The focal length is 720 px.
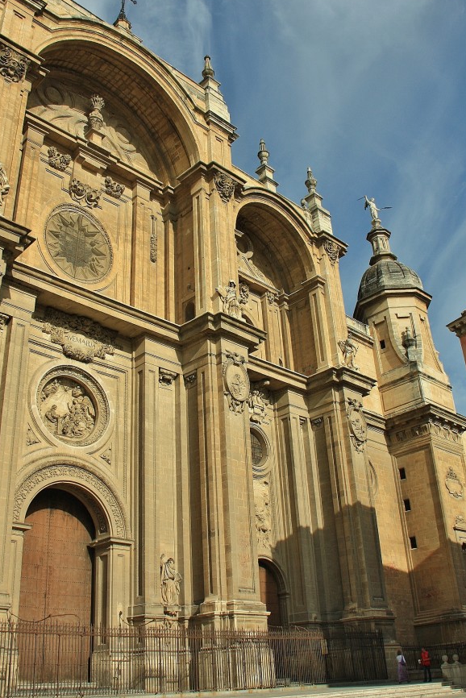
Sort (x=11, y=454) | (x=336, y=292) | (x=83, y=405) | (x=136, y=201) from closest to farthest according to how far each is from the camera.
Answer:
(x=11, y=454)
(x=83, y=405)
(x=136, y=201)
(x=336, y=292)

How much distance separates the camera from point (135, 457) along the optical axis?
1870 centimetres

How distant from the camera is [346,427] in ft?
77.6

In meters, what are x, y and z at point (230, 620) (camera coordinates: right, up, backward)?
(-0.05, -6.25, -16.78)

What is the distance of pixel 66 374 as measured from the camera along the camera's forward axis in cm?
1825

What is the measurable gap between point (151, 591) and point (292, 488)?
6.93m

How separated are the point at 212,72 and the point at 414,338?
14.5 metres

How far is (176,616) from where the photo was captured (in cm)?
1730

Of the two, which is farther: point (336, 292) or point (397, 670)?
point (336, 292)

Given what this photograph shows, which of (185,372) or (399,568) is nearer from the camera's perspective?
(185,372)

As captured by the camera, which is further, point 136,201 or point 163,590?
point 136,201

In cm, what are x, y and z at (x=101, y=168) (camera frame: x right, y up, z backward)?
(-402, 552, -2176)

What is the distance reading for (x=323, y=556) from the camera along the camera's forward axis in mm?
22409

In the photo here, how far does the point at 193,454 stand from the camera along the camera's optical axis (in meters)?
19.3

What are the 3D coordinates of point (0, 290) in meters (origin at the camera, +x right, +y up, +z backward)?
(-5.34, 1.34, -16.34)

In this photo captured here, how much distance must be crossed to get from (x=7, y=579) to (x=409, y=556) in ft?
58.8

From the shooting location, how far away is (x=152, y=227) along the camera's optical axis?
2255 centimetres

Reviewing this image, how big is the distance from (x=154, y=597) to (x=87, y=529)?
2.33 meters

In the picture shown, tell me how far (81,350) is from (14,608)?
6.51 metres

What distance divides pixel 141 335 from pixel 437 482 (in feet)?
47.1

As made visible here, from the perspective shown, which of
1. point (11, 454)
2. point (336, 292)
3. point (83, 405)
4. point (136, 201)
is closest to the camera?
point (11, 454)

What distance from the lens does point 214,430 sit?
19.0 m

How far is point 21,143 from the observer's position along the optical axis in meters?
18.8
